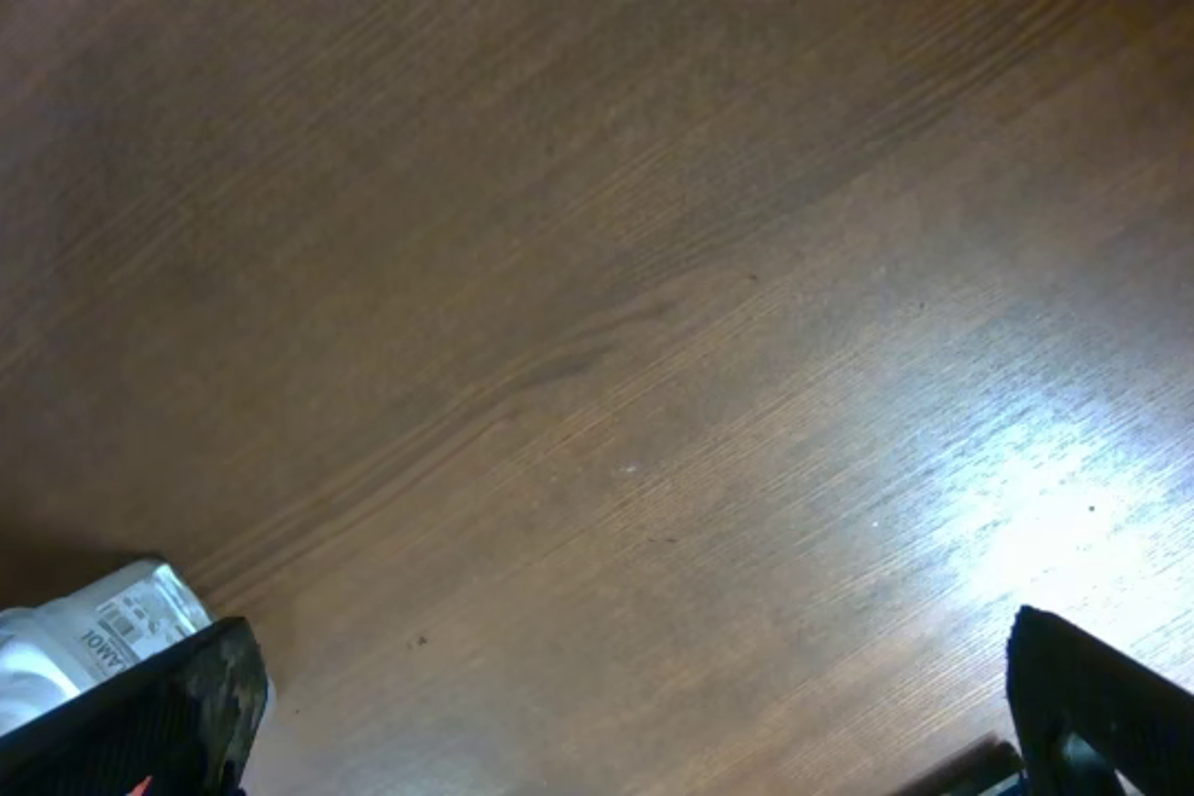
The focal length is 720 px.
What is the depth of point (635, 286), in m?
0.370
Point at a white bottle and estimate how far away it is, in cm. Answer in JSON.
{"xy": [43, 653], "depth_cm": 30.2}
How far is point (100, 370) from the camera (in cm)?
38.2
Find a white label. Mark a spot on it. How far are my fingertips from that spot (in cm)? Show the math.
Where the fingertips would meet: at (606, 659), depth ≈ 9.5 cm
White label: at (135, 611), depth ≈ 35.3 cm
Ahead = object depth - fingertip depth = 35.3 - 9.5 = 25.8 cm
Right of the fingertips ≈ -23.5 cm
Down from the fingertips ≈ 7.3 cm
Total distance = sqrt(ahead^2 + right^2 + down^2) = sqrt(25.8^2 + (-23.5)^2 + 7.3^2) = 35.7 cm
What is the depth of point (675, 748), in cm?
41.4
